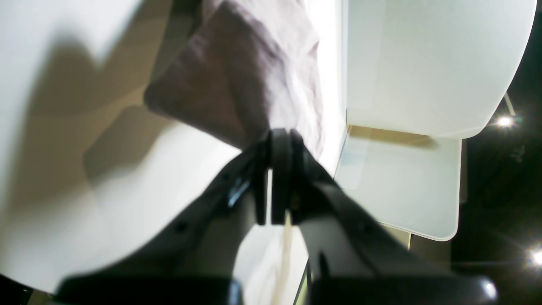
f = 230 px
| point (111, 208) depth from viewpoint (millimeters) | 167 |
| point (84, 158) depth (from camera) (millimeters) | 148 |
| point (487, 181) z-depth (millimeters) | 3088 |
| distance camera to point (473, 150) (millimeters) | 3158 |
